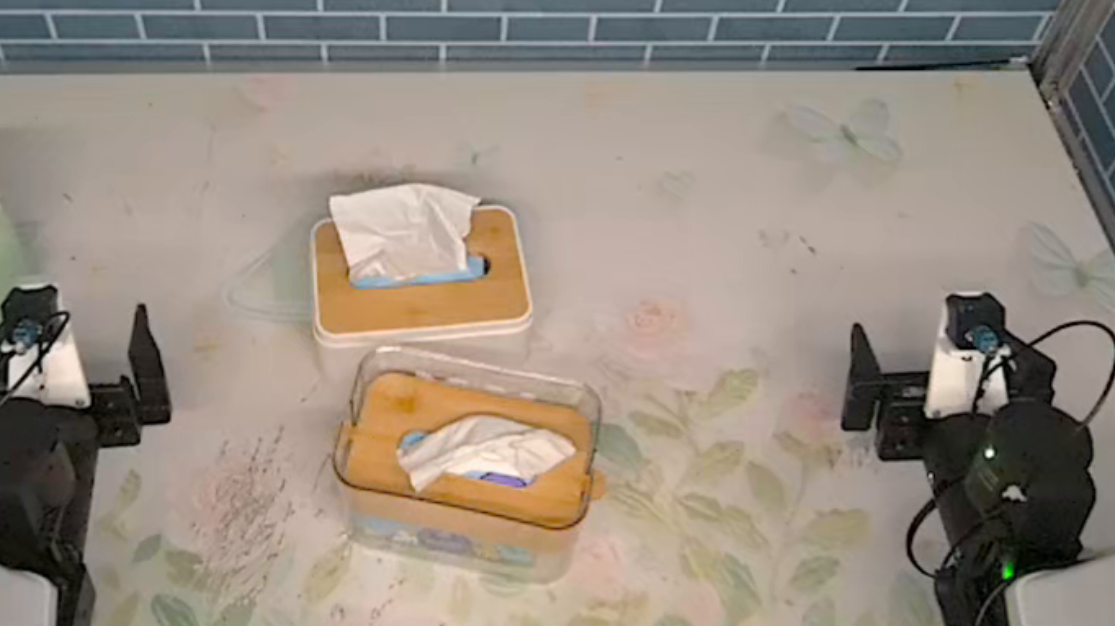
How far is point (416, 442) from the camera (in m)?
0.886
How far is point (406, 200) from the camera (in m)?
0.957
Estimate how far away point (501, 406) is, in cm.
89.5
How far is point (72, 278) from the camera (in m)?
1.072
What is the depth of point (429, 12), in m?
1.215
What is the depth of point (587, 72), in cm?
126.6
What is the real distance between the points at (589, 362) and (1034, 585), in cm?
40.8
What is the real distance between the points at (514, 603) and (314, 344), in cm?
25.2
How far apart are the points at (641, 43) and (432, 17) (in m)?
0.223
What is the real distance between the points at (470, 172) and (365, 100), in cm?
14.3
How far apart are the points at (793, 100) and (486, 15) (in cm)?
32.2
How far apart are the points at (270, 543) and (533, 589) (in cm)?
20.2
